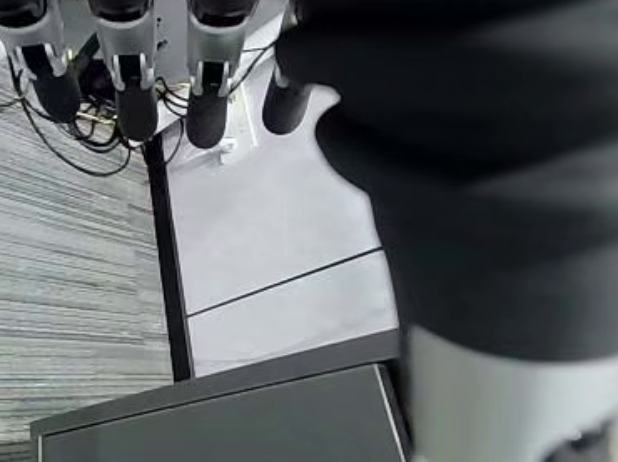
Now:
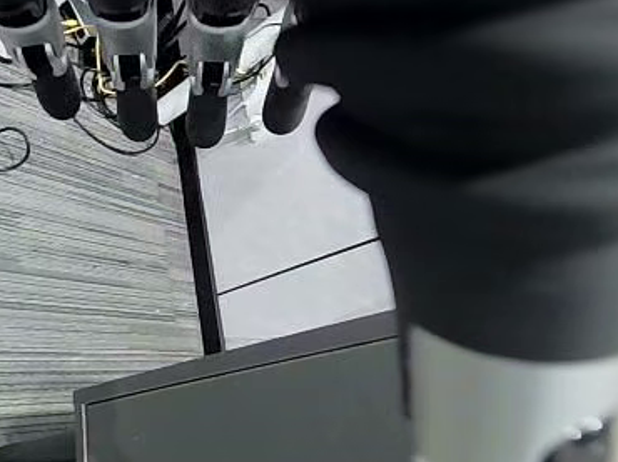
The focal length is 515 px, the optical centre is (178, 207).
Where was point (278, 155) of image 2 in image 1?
[247, 178]
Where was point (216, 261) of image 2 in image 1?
[185, 282]
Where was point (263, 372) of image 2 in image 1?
[217, 403]
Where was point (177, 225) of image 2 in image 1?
[148, 247]
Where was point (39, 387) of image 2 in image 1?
[0, 415]
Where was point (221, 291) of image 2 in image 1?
[191, 312]
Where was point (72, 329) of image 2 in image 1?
[37, 354]
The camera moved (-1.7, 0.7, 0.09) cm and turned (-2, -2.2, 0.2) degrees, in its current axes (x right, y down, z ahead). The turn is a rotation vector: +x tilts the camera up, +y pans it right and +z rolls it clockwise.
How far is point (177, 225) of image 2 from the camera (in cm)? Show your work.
Match in image 1: (148, 247)
Lens distortion: small
With the camera's turn undone = (148, 247) rotated by (2, 2.2, -0.2) degrees = (168, 229)
Parallax in x = 168 - 177 = -9 px, too small to triangulate
Estimated depth ~ 102.8 cm
